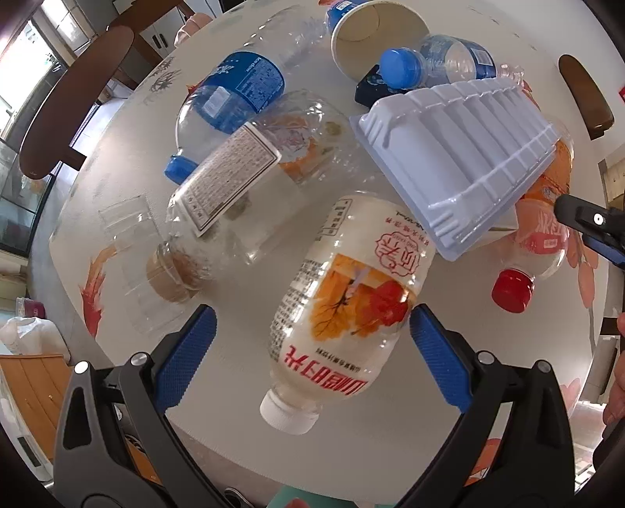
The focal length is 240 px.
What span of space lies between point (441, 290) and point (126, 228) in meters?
0.258

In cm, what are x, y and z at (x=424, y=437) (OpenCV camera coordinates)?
(8.3, 14.6, 12.5)

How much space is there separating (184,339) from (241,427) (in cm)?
10.7

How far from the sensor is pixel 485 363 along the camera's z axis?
0.059 metres

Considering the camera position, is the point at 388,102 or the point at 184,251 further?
the point at 184,251

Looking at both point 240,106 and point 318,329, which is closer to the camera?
point 318,329

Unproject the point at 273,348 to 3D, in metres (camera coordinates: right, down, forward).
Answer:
(-0.019, 0.046, 0.101)

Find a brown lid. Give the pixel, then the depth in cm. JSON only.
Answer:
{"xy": [170, 272], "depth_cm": 11.5}

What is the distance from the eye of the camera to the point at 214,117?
5.04 inches

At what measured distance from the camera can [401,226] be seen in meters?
0.099

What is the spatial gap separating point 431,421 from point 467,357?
4.62 inches

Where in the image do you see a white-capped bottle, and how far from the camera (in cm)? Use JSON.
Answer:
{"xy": [344, 312], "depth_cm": 9.2}

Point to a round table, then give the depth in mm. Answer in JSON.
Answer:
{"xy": [242, 410], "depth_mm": 133}

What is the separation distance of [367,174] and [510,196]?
103 mm

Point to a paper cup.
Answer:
(374, 35)

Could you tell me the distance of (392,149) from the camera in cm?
8.5

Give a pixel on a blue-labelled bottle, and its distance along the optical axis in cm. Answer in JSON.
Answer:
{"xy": [231, 105], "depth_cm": 12.7}

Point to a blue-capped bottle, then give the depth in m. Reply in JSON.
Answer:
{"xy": [441, 66], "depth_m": 0.113}

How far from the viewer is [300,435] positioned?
0.423 ft

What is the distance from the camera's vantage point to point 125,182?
176 mm

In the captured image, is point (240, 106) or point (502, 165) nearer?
point (502, 165)

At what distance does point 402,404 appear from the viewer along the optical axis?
132 mm

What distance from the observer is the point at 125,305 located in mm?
150
